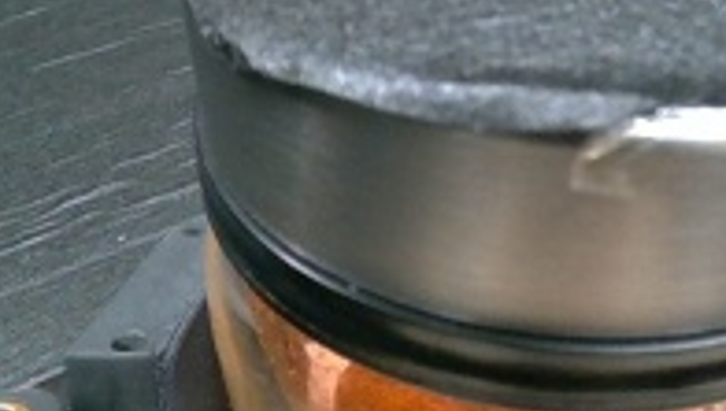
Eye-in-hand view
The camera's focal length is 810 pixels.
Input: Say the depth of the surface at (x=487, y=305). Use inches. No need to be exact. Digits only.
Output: 2
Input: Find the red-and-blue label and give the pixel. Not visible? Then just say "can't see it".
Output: can't see it
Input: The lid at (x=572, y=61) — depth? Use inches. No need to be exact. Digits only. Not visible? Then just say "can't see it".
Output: 2
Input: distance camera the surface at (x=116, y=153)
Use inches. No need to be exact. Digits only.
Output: 6
